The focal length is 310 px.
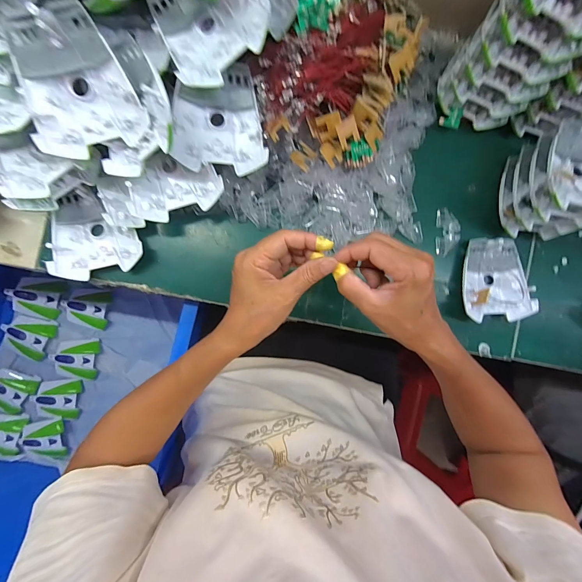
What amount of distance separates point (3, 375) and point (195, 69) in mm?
798

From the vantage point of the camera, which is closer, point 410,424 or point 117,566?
point 117,566

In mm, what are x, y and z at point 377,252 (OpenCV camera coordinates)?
(73, -33, 258)

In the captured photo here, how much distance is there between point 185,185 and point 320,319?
231 millimetres

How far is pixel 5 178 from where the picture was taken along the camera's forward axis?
0.999 ft

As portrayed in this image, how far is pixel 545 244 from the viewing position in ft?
1.431

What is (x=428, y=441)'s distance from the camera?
0.948m

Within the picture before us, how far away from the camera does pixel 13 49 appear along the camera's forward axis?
10.22 inches

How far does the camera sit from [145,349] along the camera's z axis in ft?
2.515

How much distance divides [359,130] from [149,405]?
1.204 ft

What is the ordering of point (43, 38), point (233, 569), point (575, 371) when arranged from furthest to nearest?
point (575, 371) → point (43, 38) → point (233, 569)

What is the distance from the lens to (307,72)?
30.6 cm

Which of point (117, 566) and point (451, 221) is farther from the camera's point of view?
point (451, 221)

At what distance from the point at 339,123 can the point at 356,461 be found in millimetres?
352

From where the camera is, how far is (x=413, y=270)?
0.248 meters

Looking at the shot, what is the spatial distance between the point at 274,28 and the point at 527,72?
11.31 inches

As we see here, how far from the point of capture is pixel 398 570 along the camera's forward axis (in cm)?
20.5

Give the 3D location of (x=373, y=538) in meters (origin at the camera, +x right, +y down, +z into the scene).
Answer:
(0.062, 0.184, 0.227)

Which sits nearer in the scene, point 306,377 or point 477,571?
point 477,571

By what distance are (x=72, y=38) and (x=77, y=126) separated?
0.227 feet

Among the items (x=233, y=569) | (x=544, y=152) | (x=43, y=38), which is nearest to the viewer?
(x=233, y=569)

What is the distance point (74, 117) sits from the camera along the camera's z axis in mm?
291

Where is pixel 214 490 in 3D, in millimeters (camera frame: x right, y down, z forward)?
(-65, 170, 260)
